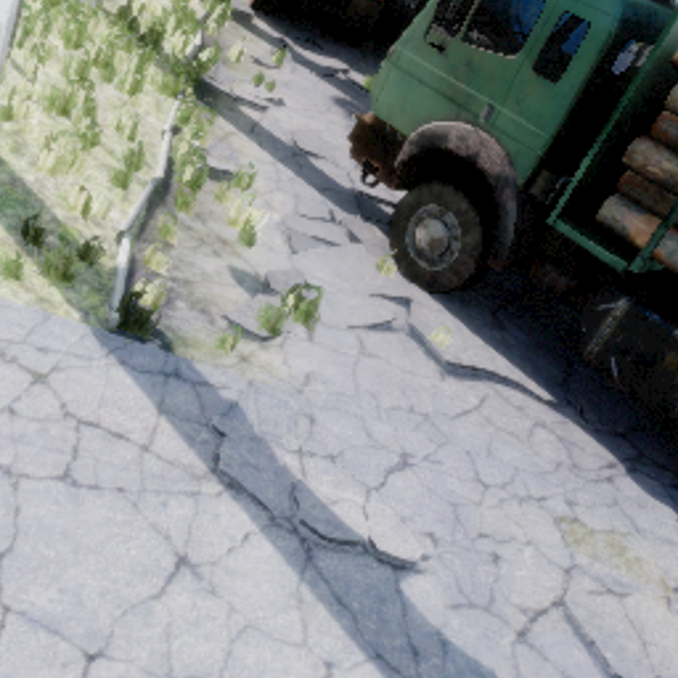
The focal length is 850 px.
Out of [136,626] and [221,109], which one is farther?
[221,109]

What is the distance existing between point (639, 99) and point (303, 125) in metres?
6.29

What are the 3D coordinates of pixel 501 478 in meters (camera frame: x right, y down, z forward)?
(1.31, 1.13, 7.70)

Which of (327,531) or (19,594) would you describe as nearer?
(19,594)

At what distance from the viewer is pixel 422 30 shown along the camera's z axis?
942cm

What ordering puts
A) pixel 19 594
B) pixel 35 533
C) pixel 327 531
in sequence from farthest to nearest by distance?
pixel 327 531, pixel 35 533, pixel 19 594

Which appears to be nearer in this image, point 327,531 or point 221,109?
point 327,531

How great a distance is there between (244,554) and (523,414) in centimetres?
391

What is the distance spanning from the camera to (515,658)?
6079mm

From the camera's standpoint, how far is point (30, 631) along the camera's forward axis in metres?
4.56

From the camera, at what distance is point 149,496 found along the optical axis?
5.70 metres

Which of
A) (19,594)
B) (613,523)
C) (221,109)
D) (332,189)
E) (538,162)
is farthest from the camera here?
(221,109)

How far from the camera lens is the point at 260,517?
6019mm

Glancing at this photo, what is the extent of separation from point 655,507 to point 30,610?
5826mm

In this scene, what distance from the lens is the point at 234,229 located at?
30.8 ft

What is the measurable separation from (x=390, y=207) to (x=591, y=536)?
5594 millimetres

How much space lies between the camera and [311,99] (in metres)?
14.6

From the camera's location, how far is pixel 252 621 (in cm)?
531

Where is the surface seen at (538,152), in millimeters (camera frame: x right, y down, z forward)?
(1954, -1927, 8796)

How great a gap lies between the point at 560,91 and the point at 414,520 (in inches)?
177

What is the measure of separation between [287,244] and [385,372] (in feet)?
7.08

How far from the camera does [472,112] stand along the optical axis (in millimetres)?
9174

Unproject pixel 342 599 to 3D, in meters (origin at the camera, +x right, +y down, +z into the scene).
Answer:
(-0.03, 1.65, 5.78)
